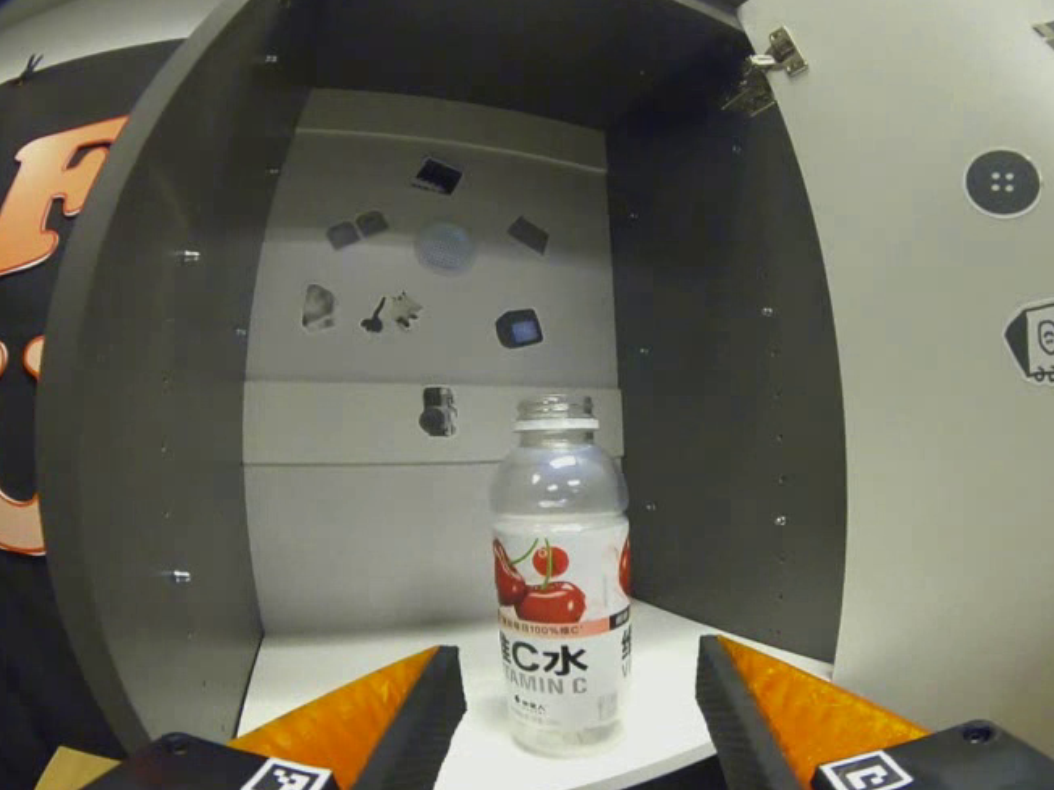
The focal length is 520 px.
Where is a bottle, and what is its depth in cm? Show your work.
Location: (556, 491)
Edges: (495, 577), (630, 573)
Apparent span = sqrt((630 - 495)^2 + (577 - 573)^2) = 135 px
Actual span ≈ 6.1 cm
Depth = focal length * actual span / apparent span = 520 * 6.1 / 135 = 23.5 cm
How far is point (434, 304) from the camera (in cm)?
47.4
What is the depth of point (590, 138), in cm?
57.6
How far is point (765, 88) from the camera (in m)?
0.311
